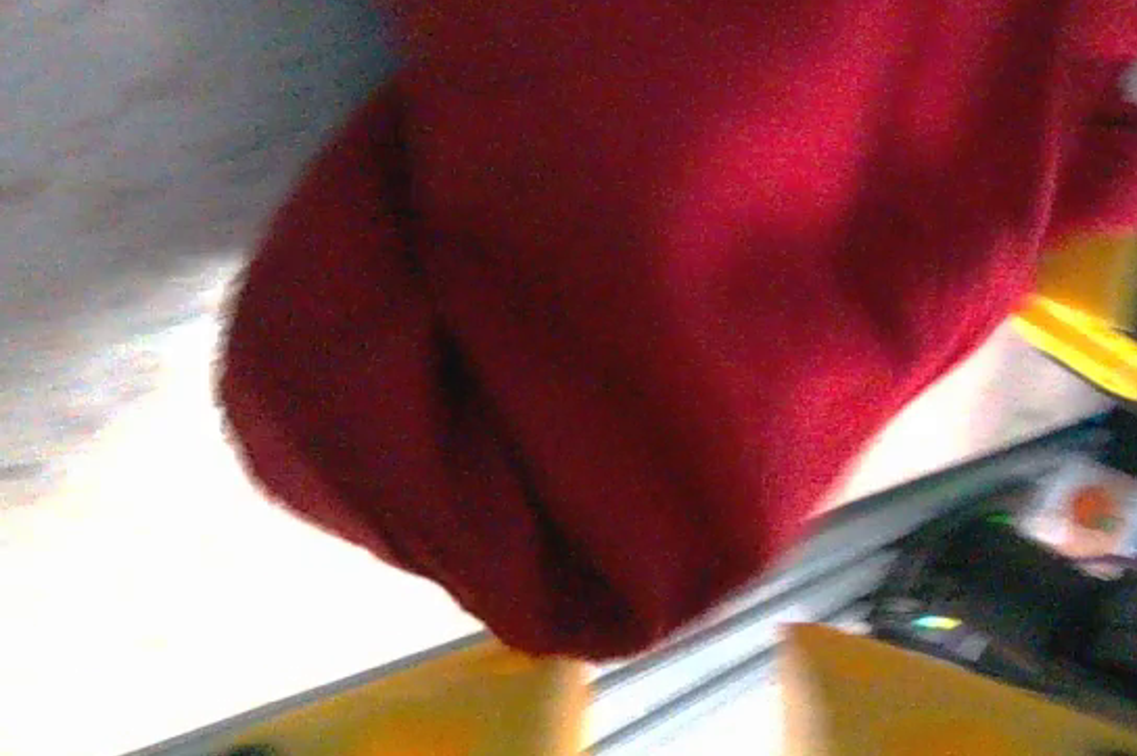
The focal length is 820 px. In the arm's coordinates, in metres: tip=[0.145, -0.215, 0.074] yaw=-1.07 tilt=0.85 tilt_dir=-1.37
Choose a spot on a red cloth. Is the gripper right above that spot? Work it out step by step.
Red cloth: pixel (694, 230)
Where the gripper would land: (652, 642)
Offset right in the picture: about 0.033 m
Offset up in the picture: about 0.031 m
Picture right, in the arm's axes = (cos(yaw), sin(yaw)) = (cos(-1.07), sin(-1.07)) = (0.480, -0.877)
Picture up, in the arm's axes = (-sin(yaw), cos(yaw)) = (0.877, 0.480)
Move = offset right * picture right + offset up * picture up = 0.033 * (0.480, -0.877) + 0.031 * (0.877, 0.480) = (0.043, -0.014) m
New position = tip + move = (0.145, -0.215) + (0.043, -0.014) = (0.188, -0.229) m
Distance to move = sqrt(0.043^2 + (-0.014)^2) = 0.045 m
Lined up (within 0.02 m)? 0.045 >= 0.02, so no
